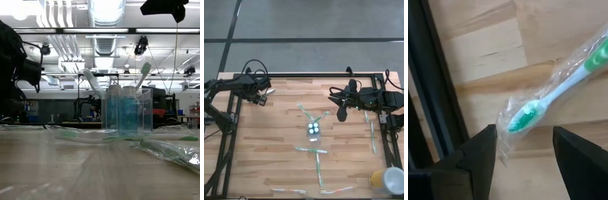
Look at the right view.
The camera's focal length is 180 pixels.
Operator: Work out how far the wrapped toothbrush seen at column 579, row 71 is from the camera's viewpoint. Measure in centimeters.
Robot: approx. 11.2 centimeters
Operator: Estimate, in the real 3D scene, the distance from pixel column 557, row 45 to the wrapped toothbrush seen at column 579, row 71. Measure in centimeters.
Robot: approx. 2.2 centimeters
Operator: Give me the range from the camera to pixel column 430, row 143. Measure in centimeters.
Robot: approx. 18.0 centimeters
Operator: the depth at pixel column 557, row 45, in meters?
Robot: approx. 0.114 meters
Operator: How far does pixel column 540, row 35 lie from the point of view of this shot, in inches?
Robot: approx. 4.6 inches
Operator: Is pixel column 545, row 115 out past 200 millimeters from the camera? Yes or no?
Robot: no
